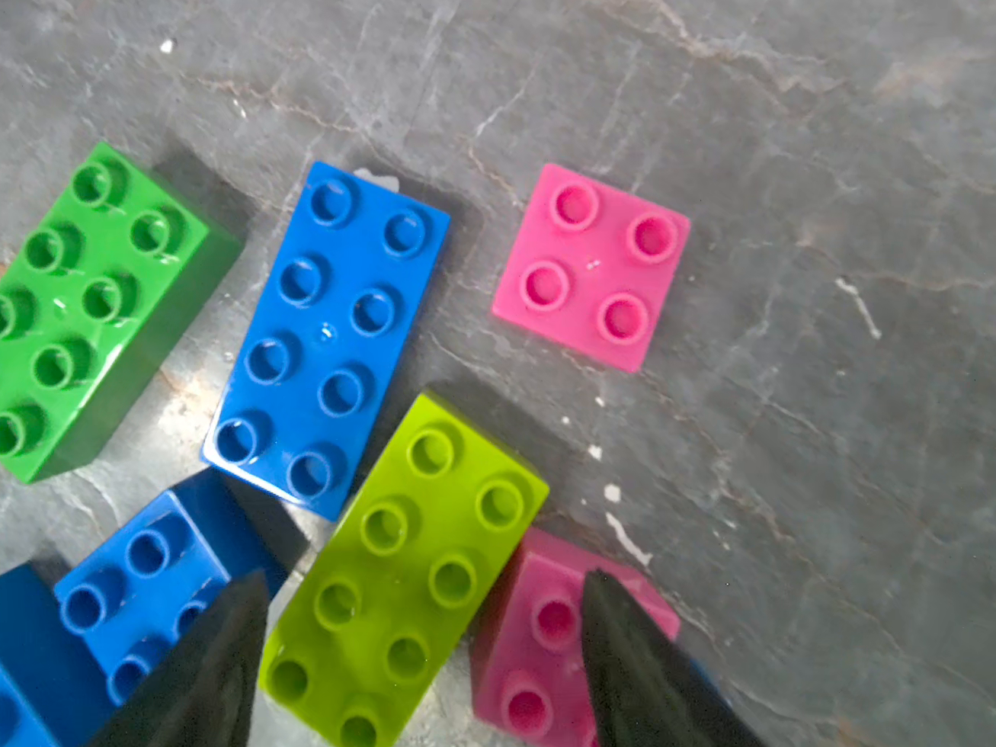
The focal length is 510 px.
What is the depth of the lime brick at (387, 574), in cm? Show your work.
Physical span: about 3.2 cm
Edge pixels: (330, 539), (468, 625)
Span in the image = sqrt((468 - 330)^2 + (625 - 539)^2) = 163 px
Depth = focal length * physical span / span in the image = 510 * 3.2 / 163 = 10.0 cm
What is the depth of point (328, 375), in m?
0.10
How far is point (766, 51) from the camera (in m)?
0.12
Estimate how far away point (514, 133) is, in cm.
12.6
